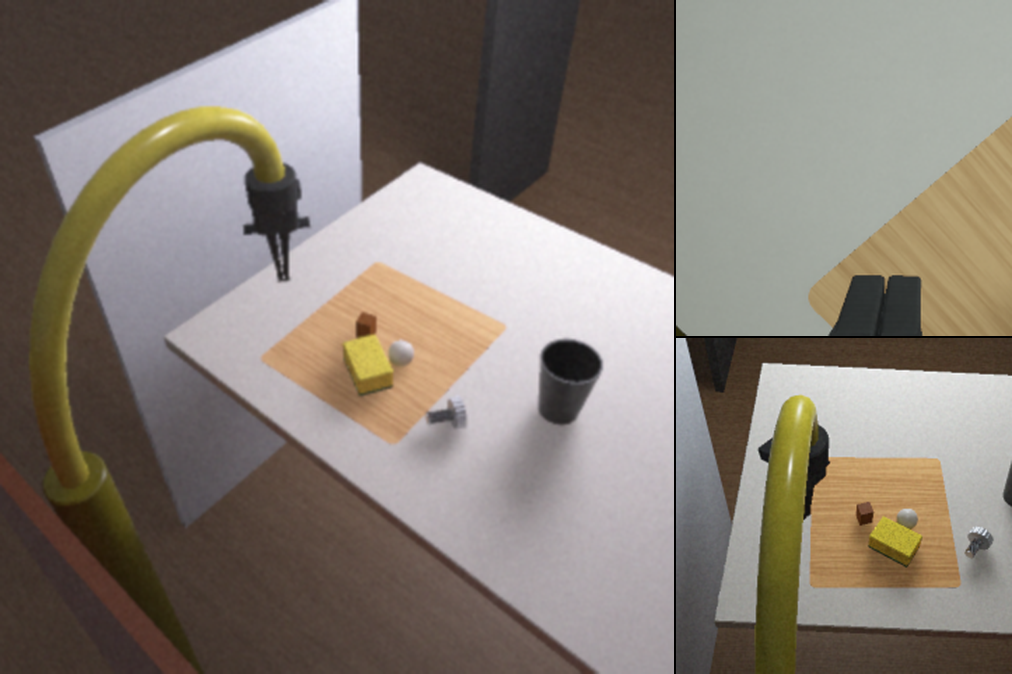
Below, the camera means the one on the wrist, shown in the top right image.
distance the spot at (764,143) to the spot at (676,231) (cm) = 7.3
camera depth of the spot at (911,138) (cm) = 22.4
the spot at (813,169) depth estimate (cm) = 23.6
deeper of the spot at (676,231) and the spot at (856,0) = spot at (676,231)
